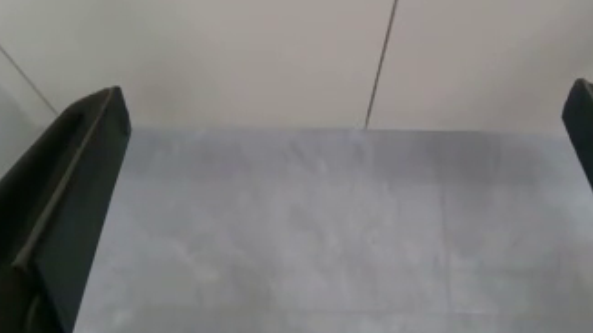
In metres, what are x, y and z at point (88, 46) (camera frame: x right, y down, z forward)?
(-0.204, -0.119, 0.580)

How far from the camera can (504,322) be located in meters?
0.801

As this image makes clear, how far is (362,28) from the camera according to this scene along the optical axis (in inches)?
20.87

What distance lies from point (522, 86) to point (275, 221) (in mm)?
380

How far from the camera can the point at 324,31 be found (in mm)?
539

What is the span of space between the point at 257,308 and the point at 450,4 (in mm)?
489

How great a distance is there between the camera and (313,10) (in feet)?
1.655

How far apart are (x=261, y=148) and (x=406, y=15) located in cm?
40.2

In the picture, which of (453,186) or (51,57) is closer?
(51,57)

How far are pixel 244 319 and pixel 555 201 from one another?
1.532 ft

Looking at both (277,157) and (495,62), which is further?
(277,157)

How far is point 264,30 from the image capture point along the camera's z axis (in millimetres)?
539

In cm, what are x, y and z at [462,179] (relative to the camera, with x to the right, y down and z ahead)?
(24.1, 1.7, 85.5)

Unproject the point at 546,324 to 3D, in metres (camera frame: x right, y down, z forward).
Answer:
(0.336, 0.212, 0.800)

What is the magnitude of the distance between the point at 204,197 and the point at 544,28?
1.674 ft

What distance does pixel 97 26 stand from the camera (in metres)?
0.544

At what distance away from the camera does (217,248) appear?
0.831 meters

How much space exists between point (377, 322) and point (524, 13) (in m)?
0.461

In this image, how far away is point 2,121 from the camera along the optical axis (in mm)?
671

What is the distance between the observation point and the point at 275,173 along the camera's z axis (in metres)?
0.859
